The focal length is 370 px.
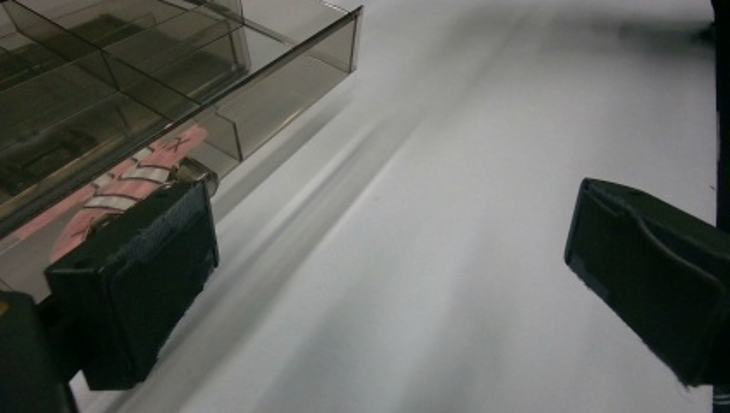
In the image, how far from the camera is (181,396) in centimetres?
10.8

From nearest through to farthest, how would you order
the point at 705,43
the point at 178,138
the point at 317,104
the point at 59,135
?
the point at 178,138 < the point at 59,135 < the point at 317,104 < the point at 705,43

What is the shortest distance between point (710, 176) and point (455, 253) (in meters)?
0.141

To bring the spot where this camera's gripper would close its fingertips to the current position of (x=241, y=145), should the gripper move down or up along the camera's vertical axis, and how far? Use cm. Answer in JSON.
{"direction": "up", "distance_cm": 2.9}

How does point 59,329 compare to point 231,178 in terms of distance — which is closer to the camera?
point 59,329

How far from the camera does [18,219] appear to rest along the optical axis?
0.085 m

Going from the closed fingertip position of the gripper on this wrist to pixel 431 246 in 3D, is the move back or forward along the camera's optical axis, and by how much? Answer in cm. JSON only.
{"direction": "forward", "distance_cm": 3.4}

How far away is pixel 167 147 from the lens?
3.93 inches

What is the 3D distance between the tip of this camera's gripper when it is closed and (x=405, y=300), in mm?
33

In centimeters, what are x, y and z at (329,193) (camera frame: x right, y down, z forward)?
(-1.5, -0.5, 16.5)

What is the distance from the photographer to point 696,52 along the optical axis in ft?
0.882

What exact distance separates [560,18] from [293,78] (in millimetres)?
274

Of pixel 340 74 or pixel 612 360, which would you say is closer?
pixel 612 360

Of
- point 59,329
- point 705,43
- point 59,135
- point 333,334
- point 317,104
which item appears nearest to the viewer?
point 59,329

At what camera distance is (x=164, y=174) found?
10.0cm

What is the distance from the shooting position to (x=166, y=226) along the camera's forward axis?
0.070m

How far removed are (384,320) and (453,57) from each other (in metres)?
0.199

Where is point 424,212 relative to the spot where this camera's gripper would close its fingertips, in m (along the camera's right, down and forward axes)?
(0.015, -0.004, 0.046)

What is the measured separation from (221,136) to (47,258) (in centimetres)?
5.8

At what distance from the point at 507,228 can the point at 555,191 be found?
35 millimetres

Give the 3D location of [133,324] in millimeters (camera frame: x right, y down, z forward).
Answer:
(-37, 19, 60)

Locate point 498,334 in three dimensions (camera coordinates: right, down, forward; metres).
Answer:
(0.045, 0.043, 0.123)

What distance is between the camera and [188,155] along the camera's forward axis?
105 millimetres

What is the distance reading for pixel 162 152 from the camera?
0.099 metres

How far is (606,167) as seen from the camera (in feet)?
0.596

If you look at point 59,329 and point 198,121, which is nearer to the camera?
point 59,329

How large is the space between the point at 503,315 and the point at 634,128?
151mm
